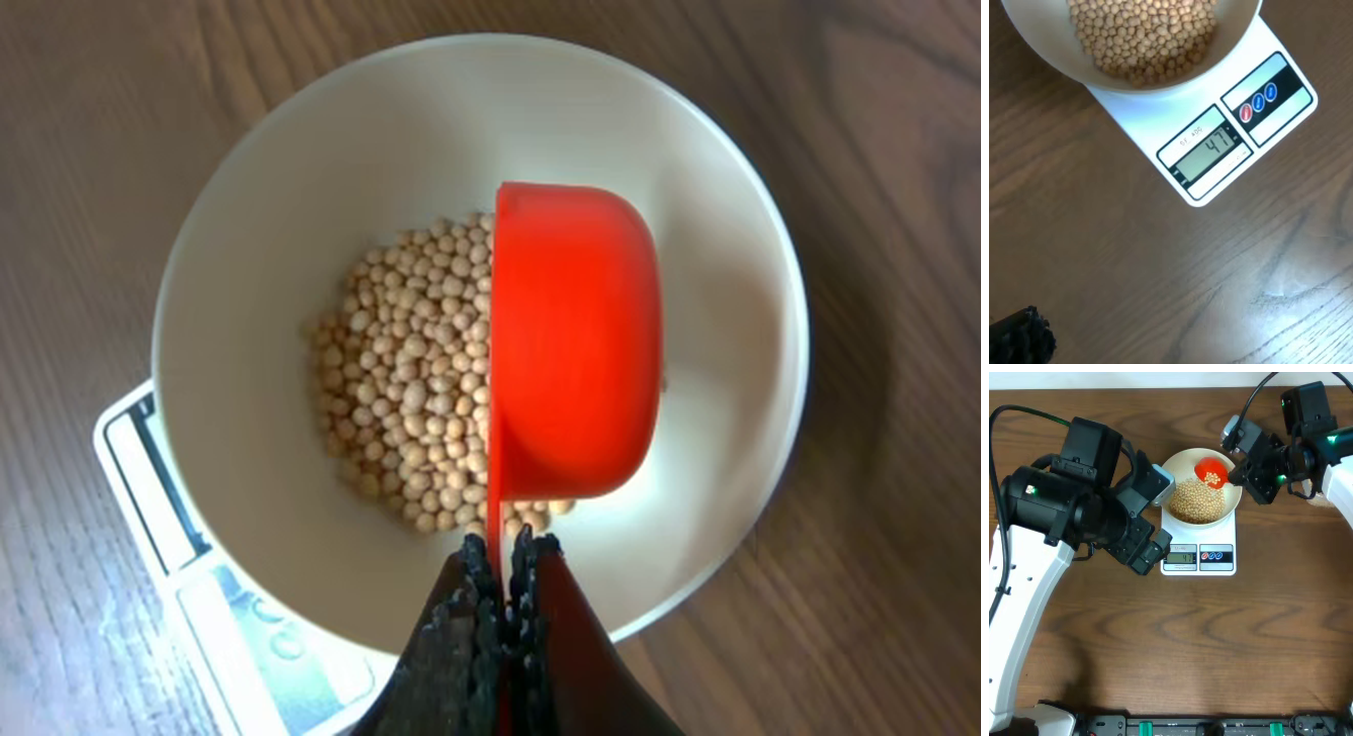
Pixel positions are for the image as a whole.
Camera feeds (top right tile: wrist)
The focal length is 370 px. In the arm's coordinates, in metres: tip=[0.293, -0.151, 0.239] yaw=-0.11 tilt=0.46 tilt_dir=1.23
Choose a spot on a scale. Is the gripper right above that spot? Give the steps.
Scale: at (1144, 129)
Spot straight below the gripper: (1194, 239)
Error right in the image ≈ -0.044 m
Error up in the image ≈ 0.094 m
Image right, in the arm's axes = (cos(yaw), sin(yaw)) = (cos(-0.11), sin(-0.11)) = (0.994, -0.110)
Image up, in the arm's axes = (-sin(yaw), cos(yaw)) = (0.110, 0.994)
Move = error right × image right + error up × image up = -0.044 × (0.994, -0.110) + 0.094 × (0.110, 0.994) = (-0.033, 0.098) m
Target = tip + move = (0.293, -0.151) + (-0.033, 0.098) = (0.260, -0.053) m
Length of the move = √((-0.033)² + 0.098²) = 0.103 m
Lined up (within 0.02 m)? 0.103 ≥ 0.02, so no
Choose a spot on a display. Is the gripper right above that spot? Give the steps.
Display: at (1205, 148)
Spot straight below the gripper: (1194, 239)
Error right in the image ≈ 0.008 m
Error up in the image ≈ 0.080 m
Image right, in the arm's axes = (cos(yaw), sin(yaw)) = (cos(-0.11), sin(-0.11)) = (0.994, -0.110)
Image up, in the arm's axes = (-sin(yaw), cos(yaw)) = (0.110, 0.994)
Move = error right × image right + error up × image up = 0.008 × (0.994, -0.110) + 0.080 × (0.110, 0.994) = (0.017, 0.079) m
Target = tip + move = (0.293, -0.151) + (0.017, 0.079) = (0.310, -0.072) m
Length of the move = √(0.017² + 0.079²) = 0.081 m
Lined up (within 0.02 m)? 0.081 ≥ 0.02, so no
